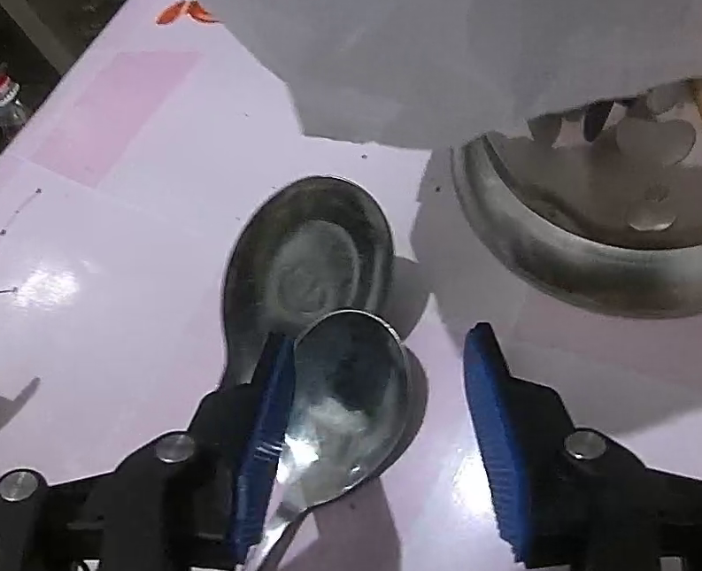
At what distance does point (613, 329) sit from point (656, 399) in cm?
2.2

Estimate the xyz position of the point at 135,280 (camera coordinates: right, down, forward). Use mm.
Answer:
(-83, 0, 200)

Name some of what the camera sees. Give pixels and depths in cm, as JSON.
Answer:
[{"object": "holder", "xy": [639, 247], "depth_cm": 11.7}]

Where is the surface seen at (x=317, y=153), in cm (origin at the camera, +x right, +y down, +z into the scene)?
(-1.3, -4.8, 19.6)

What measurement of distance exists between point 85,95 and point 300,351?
27.0cm

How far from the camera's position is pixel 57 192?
259mm

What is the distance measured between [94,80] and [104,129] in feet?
0.240

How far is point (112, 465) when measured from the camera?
0.533 ft

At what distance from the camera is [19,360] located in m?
0.205

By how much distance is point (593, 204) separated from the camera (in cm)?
11.4

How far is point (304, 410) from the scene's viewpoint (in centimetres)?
14.0

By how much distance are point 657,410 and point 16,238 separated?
29.5cm

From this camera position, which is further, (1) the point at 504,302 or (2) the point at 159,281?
(2) the point at 159,281

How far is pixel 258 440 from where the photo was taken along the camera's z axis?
90mm

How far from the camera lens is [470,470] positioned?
0.410ft

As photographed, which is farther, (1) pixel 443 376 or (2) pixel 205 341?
(2) pixel 205 341

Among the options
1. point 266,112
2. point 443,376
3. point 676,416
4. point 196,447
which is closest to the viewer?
point 196,447

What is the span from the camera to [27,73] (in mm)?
1021
